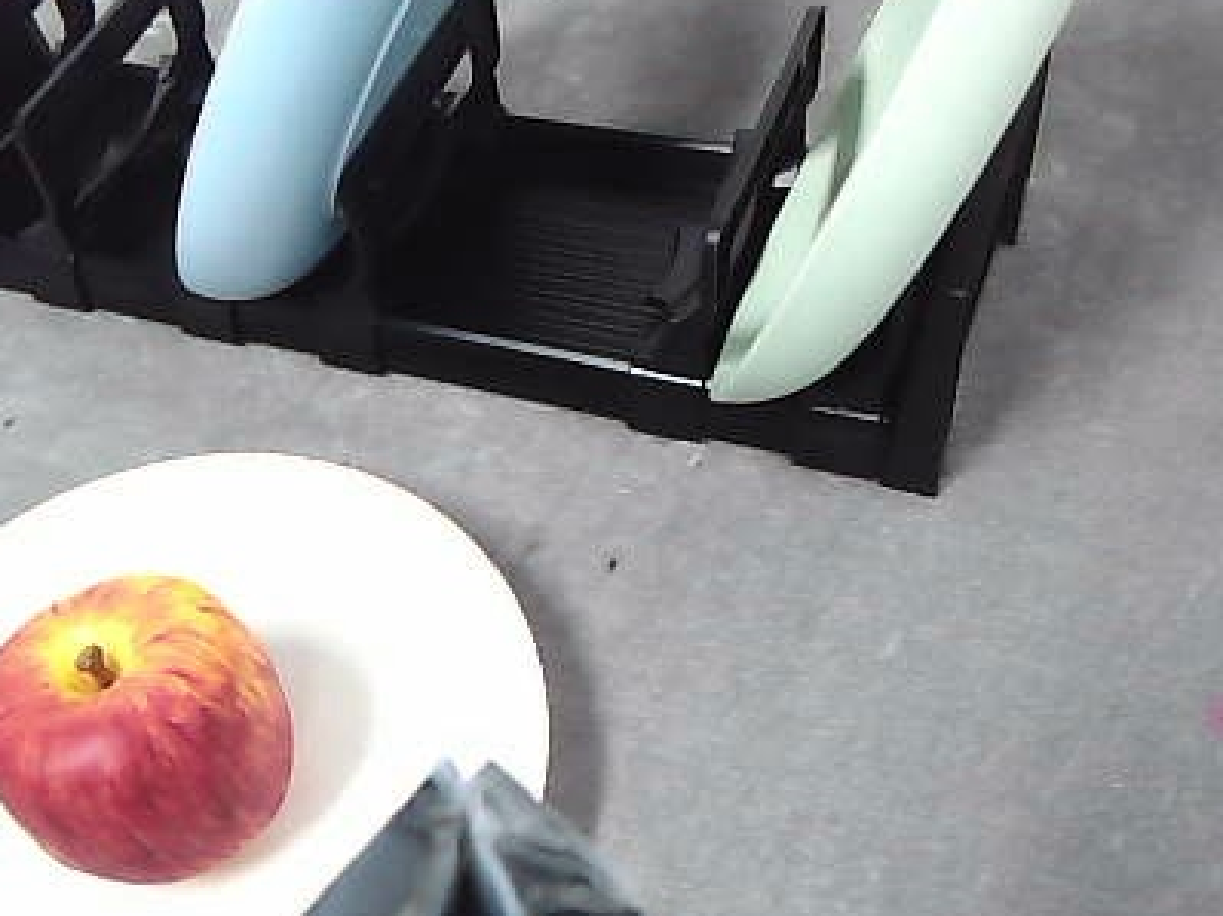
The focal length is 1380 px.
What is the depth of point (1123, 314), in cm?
42.0
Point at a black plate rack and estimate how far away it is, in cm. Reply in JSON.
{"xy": [553, 261], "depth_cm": 47.1}
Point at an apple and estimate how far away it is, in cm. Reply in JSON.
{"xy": [130, 721], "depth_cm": 30.9}
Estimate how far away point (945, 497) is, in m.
0.393
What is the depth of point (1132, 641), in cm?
35.6
